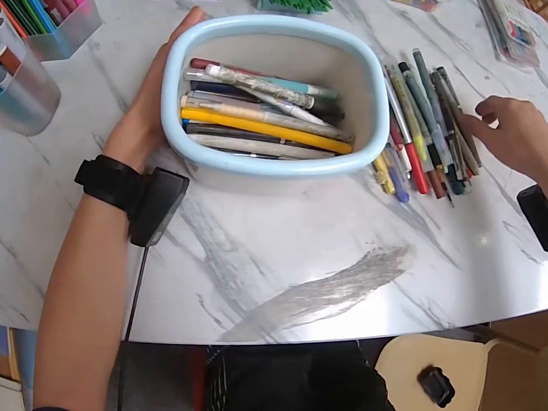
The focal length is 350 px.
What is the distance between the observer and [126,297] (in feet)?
0.944

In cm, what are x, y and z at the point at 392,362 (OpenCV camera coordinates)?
(24.0, 31.5, 61.6)

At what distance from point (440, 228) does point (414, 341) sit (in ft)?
1.242

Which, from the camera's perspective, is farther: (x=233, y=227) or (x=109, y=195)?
(x=233, y=227)

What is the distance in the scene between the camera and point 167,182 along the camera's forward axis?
284 millimetres

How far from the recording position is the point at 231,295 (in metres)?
0.317

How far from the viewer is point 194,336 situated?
12.03 inches

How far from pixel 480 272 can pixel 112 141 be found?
42.4 centimetres

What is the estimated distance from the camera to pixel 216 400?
419mm

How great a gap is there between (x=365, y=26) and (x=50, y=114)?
394mm

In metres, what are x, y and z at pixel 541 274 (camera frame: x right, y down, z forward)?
(0.384, 0.093, 0.377)

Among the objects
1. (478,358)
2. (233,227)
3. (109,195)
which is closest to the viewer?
(109,195)

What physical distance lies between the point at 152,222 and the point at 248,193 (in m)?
0.099

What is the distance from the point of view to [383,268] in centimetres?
34.4

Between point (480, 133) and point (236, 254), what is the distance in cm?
29.5

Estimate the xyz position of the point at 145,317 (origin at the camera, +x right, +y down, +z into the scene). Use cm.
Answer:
(-12.3, 10.5, 30.0)

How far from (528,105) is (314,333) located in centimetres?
33.1

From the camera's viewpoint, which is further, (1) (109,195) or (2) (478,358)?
(2) (478,358)

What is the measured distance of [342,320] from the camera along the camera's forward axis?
0.329 metres

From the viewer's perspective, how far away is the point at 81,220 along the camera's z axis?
25.1 centimetres

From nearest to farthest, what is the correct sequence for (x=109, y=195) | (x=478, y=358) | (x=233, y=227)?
(x=109, y=195) → (x=233, y=227) → (x=478, y=358)

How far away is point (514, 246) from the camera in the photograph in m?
0.375
